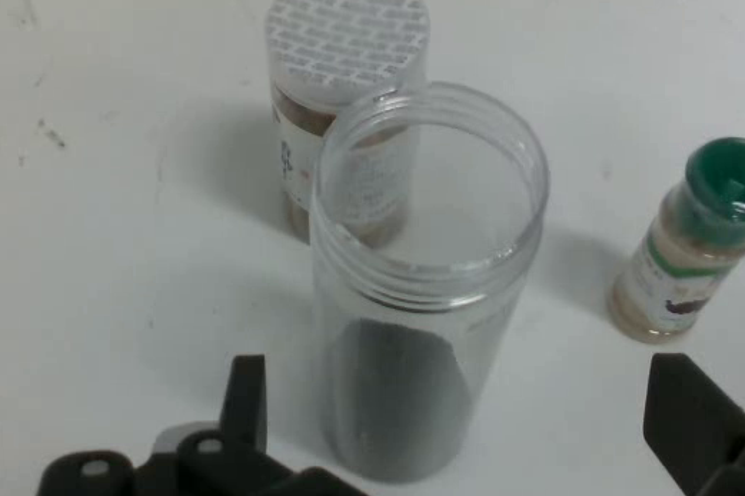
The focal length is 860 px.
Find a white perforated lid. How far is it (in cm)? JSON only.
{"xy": [342, 83], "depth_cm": 31.9}
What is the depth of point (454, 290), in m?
0.221
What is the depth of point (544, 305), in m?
0.403
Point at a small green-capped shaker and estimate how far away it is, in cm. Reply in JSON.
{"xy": [697, 240], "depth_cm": 32.7}
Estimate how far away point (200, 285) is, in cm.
41.1
